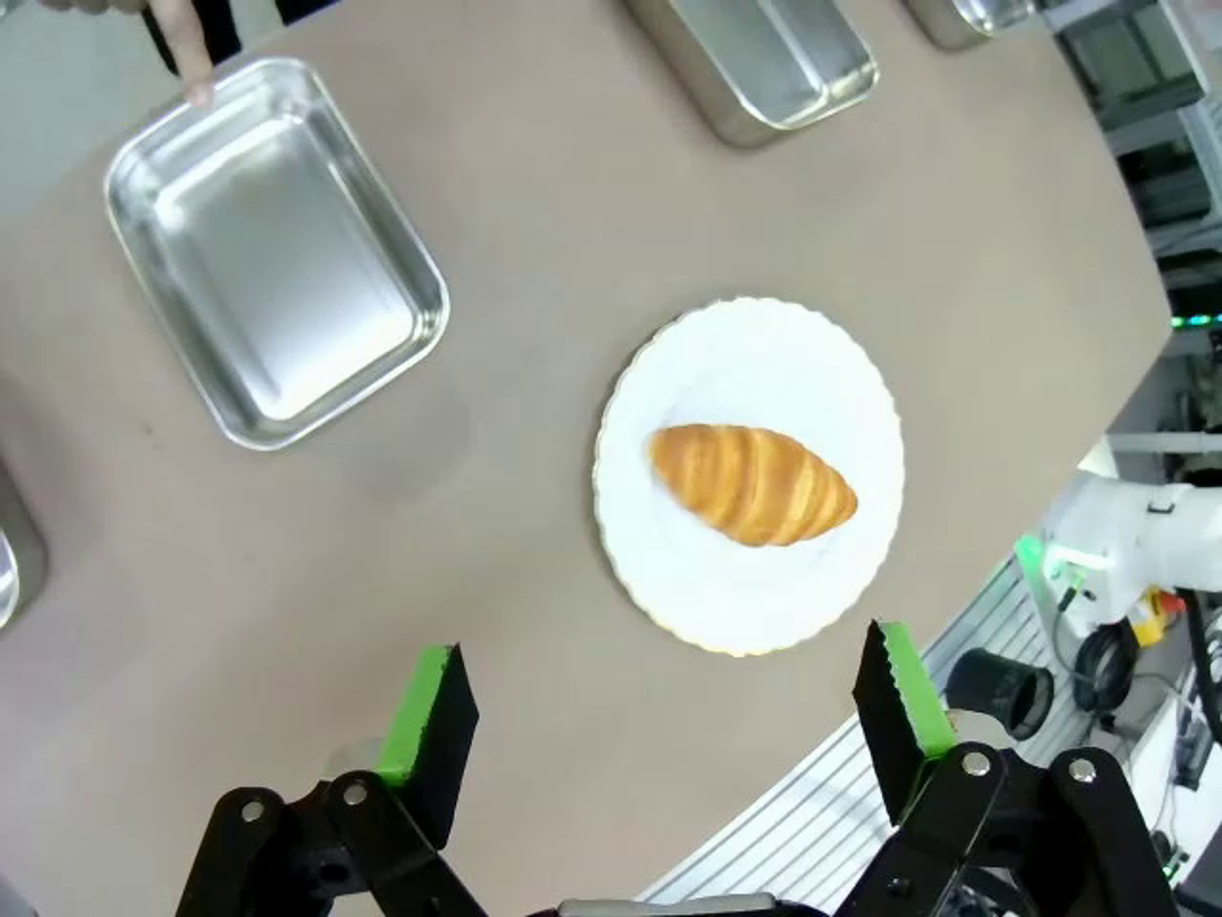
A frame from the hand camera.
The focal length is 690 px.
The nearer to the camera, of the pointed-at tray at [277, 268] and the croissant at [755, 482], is the pointed-at tray.
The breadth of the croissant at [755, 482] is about 68 mm.
